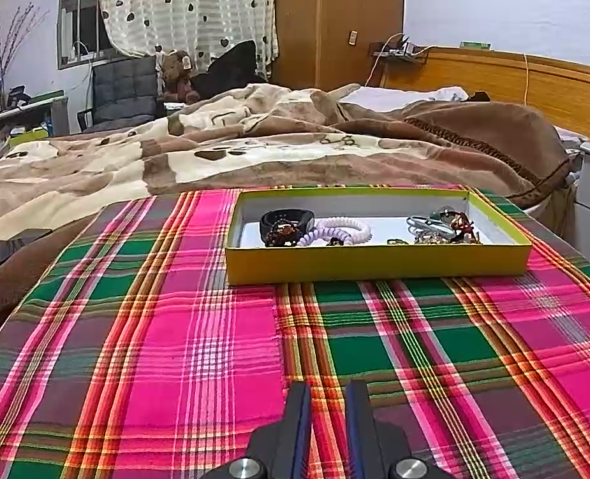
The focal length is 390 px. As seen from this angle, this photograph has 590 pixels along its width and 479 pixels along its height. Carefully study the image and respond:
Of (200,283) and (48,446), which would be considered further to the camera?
(200,283)

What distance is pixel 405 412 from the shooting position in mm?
196

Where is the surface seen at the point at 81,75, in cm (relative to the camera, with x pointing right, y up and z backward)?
(-149.0, 117.7, -226.3)

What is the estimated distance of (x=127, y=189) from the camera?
2.496 ft

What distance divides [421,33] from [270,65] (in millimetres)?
1129

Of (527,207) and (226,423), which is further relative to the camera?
(527,207)

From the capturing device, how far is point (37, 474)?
150 millimetres

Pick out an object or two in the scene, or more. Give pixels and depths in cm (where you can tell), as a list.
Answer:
- shallow yellow box (377, 265): 32.2 cm
- brown blanket (272, 139)
- dark bracelet (286, 222)
- plaid cloth (208, 355): 24.5 cm

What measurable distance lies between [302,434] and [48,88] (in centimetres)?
293.8

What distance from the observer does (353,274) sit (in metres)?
0.325

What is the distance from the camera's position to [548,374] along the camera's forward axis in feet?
0.694

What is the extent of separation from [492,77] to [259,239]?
5.124 ft

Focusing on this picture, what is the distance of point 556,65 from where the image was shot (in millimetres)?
1153

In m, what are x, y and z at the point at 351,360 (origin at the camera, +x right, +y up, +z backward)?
(0.036, -0.077, -0.239)

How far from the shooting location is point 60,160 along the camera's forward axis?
1.005 m

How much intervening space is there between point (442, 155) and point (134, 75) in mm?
2151

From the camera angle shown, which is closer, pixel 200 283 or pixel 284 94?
pixel 200 283

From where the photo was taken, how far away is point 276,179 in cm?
79.1
